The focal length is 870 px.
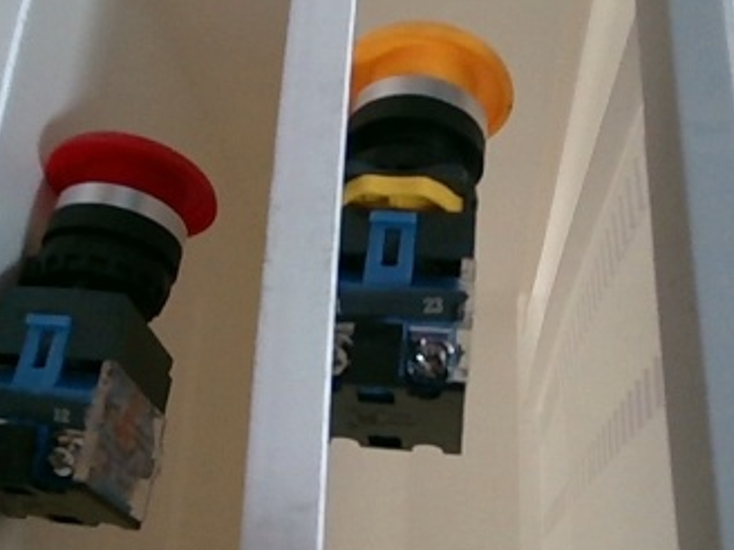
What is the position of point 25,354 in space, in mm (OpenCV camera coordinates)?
(-62, 15, 156)

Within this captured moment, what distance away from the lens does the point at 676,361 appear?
0.131m

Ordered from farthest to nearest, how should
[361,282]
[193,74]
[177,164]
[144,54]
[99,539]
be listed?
[193,74] → [144,54] → [99,539] → [177,164] → [361,282]

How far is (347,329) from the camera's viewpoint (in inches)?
5.96

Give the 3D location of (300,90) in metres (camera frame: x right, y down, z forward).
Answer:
(-0.011, -0.032, 0.150)

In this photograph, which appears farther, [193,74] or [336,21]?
[193,74]

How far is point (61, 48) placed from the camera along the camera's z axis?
184mm

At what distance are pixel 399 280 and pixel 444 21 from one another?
0.114m

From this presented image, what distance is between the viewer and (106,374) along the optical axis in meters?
0.156

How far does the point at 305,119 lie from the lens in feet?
0.487

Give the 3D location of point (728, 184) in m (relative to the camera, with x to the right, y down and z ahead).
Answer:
(0.055, -0.014, 0.134)

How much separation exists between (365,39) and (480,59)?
0.024 m

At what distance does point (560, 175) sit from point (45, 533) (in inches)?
8.13

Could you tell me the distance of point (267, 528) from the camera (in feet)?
0.404

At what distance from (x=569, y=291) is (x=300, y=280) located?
0.575 ft

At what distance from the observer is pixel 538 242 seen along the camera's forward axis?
36.1 cm

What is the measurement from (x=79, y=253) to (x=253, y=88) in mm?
107

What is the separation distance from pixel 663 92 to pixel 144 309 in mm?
106

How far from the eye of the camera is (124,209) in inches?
6.90

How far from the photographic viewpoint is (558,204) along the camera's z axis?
32.0 centimetres

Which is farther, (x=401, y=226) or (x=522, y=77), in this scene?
(x=522, y=77)

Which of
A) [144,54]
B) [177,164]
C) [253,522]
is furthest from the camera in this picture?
[144,54]

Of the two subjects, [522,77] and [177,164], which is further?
[522,77]
